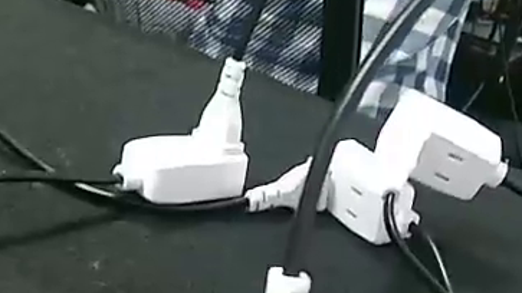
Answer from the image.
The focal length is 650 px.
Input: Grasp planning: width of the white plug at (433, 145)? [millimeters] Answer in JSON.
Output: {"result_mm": 34}
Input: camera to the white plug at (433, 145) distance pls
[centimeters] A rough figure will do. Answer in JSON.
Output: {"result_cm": 27}
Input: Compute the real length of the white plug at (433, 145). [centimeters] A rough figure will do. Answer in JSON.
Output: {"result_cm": 5}
